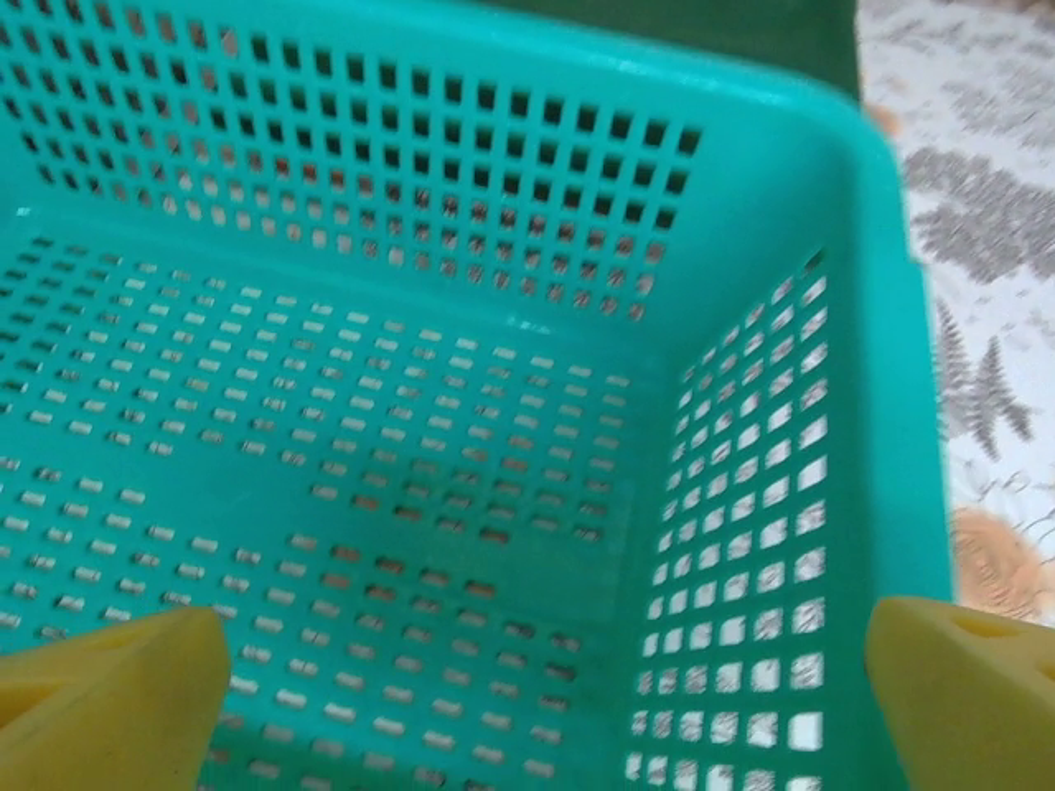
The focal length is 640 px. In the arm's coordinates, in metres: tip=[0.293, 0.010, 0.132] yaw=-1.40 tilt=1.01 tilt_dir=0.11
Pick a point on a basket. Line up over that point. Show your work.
Basket: at (775, 109)
Going straight down, the gripper lands at: (510, 713)
Error right in the picture: about 0.067 m
Error up in the picture: about 0.140 m
Picture right, in the arm's axes = (cos(yaw), sin(yaw)) = (cos(-1.40), sin(-1.40)) = (0.170, -0.985)
Picture up, in the arm's axes = (-sin(yaw), cos(yaw)) = (0.985, 0.170)
Move = error right * picture right + error up * picture up = 0.067 * (0.170, -0.985) + 0.140 * (0.985, 0.170) = (0.149, -0.042) m
Target = tip + move = (0.293, 0.010) + (0.149, -0.042) = (0.442, -0.032) m
Length of the move = sqrt(0.149^2 + (-0.042)^2) = 0.155 m
Lined up before the move (within 0.02 m)? 0.155 >= 0.02, so no
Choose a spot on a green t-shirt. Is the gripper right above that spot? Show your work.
Green t-shirt: at (775, 32)
Going straight down, the gripper lands at: (510, 713)
Error right in the picture: about 0.125 m
Error up in the picture: about 0.298 m
Picture right, in the arm's axes = (cos(yaw), sin(yaw)) = (cos(-1.40), sin(-1.40)) = (0.170, -0.985)
Picture up, in the arm's axes = (-sin(yaw), cos(yaw)) = (0.985, 0.170)
Move = error right * picture right + error up * picture up = 0.125 * (0.170, -0.985) + 0.298 * (0.985, 0.170) = (0.315, -0.072) m
Target = tip + move = (0.293, 0.010) + (0.315, -0.072) = (0.608, -0.062) m
Length of the move = sqrt(0.315^2 + (-0.072)^2) = 0.323 m
Lined up (within 0.02 m)? 0.323 >= 0.02, so no
